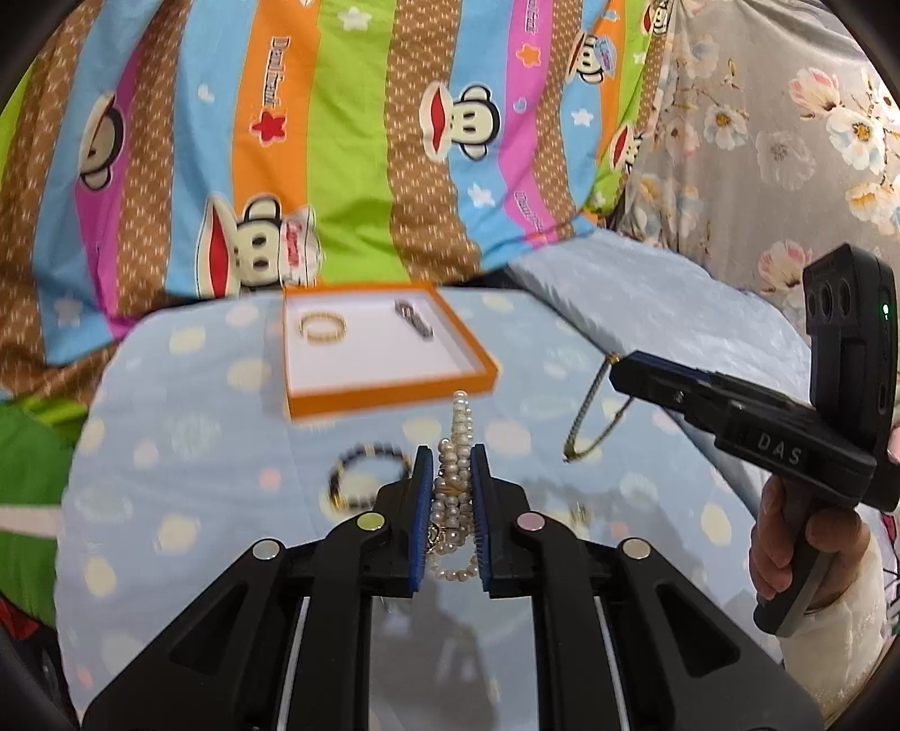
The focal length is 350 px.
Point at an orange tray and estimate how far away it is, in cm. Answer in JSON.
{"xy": [388, 395], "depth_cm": 30.9}
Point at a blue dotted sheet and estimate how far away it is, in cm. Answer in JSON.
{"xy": [197, 450], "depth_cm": 23.3}
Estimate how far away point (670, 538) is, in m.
0.246
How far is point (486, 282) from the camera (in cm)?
64.4
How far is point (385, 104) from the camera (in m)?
0.514
